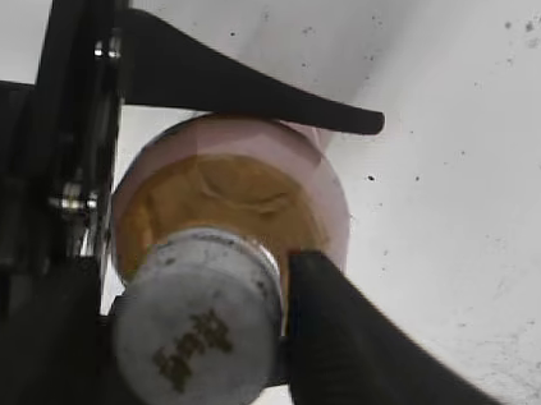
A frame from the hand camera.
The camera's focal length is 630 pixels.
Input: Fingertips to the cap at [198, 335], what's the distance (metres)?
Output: Roughly 0.015 m
